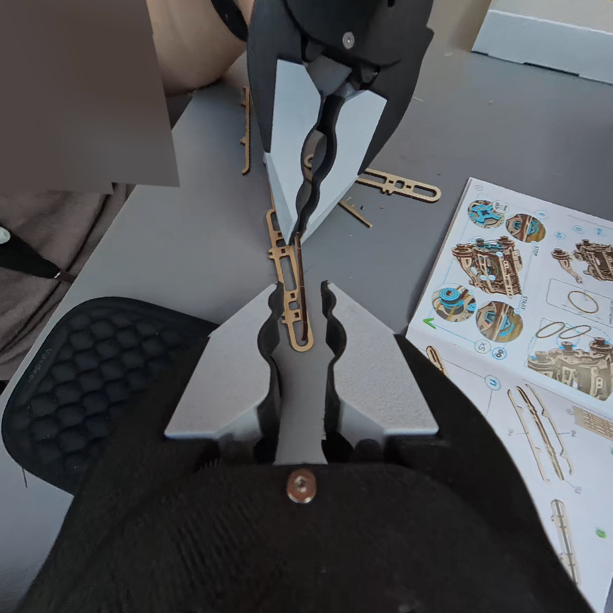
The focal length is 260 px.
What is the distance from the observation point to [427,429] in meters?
0.06

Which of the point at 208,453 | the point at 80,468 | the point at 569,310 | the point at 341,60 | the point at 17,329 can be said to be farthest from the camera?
the point at 17,329

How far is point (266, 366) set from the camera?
0.08 metres

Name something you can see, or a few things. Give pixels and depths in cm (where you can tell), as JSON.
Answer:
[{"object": "flat slotted wooden bar", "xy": [288, 285]}, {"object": "pale box", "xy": [544, 43], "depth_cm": 25.7}, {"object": "open instruction booklet", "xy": [517, 298], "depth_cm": 18.6}]

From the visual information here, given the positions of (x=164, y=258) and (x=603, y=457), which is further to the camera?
(x=164, y=258)

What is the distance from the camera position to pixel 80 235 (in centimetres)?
22.7

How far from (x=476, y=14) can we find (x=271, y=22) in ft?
1.21

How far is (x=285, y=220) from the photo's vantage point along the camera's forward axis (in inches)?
7.02

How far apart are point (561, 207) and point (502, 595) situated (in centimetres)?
28.7

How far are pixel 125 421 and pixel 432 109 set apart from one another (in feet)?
1.16

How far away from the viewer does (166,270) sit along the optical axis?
223mm

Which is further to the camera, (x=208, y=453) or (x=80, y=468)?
(x=80, y=468)

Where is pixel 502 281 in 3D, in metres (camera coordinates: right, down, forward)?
(0.146, -0.019, 0.192)

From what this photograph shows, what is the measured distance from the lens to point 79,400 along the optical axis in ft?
0.57

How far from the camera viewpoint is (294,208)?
6.69 inches

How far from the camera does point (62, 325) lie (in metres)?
0.19

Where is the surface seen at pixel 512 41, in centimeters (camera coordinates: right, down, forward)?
(21.4, -27.5, 26.7)

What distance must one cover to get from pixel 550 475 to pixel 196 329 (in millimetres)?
237
